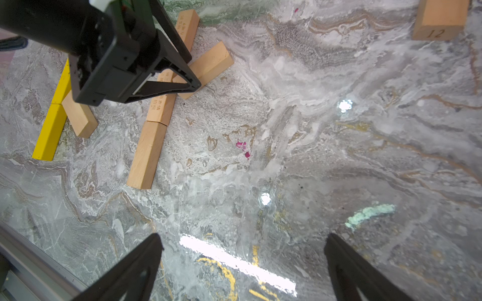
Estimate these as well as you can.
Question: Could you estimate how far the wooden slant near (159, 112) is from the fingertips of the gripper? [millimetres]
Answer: 175 mm

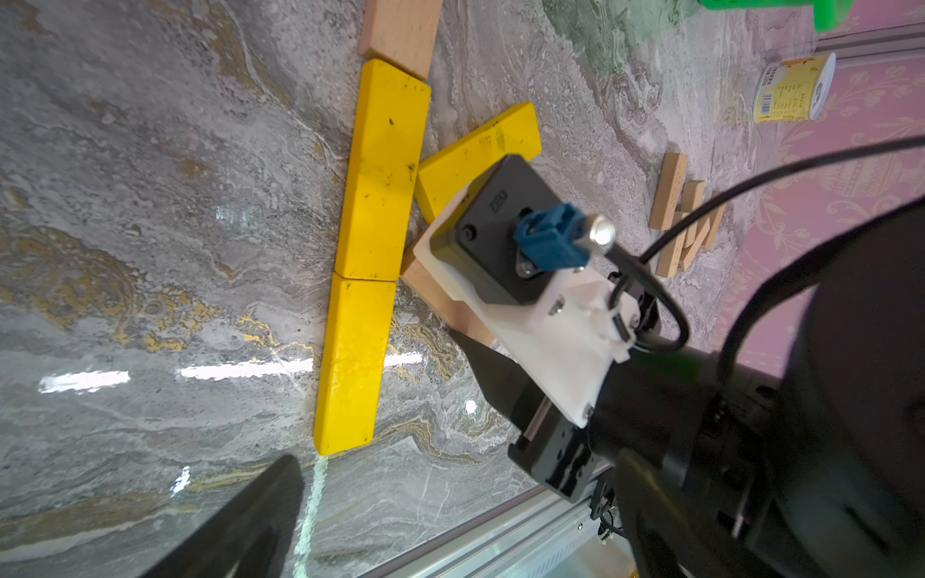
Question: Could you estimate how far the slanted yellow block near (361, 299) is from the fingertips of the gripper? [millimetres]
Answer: 91 mm

